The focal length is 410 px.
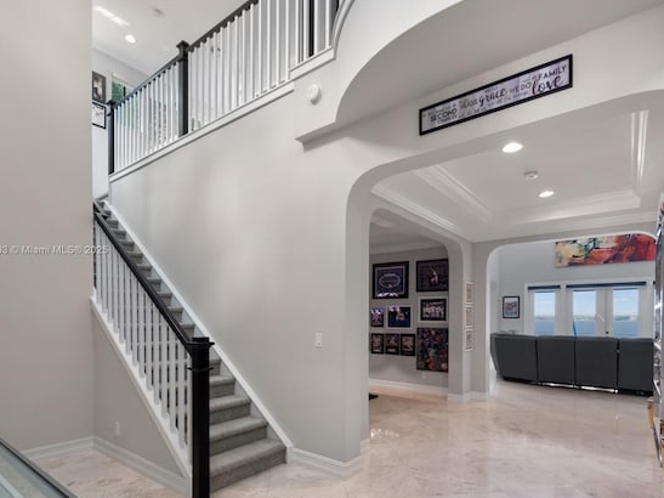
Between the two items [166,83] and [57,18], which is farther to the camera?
[166,83]

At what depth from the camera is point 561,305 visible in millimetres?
11390

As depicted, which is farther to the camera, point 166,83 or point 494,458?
point 166,83

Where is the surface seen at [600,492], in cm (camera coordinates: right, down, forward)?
(211, 191, 313)

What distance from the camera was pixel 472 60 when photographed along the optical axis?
2.51 metres

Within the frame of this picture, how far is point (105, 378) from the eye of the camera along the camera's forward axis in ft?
12.6

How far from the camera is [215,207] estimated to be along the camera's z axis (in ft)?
15.0

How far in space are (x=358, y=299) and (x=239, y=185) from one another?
1831 millimetres

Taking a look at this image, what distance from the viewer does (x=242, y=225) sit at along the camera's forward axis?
4.26 m

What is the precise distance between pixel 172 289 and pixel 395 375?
4.35 metres

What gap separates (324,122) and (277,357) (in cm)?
218

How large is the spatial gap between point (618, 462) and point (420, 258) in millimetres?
4175

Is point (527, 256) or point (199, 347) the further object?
point (527, 256)

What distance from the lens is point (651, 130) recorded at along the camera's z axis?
2.95m

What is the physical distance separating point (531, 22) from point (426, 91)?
847 mm

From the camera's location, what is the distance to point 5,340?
357 cm

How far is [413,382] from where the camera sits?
7.18 metres

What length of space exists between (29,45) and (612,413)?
8.06 meters

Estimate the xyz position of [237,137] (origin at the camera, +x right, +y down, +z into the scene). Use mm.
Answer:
(-1022, -1204, 4429)

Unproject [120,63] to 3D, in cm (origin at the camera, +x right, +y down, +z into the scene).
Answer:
(-405, -356, 791)

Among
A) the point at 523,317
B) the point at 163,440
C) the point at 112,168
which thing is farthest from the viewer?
the point at 523,317

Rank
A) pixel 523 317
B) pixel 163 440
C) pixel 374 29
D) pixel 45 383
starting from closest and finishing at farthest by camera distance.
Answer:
pixel 374 29
pixel 163 440
pixel 45 383
pixel 523 317

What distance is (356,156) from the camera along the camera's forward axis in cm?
338
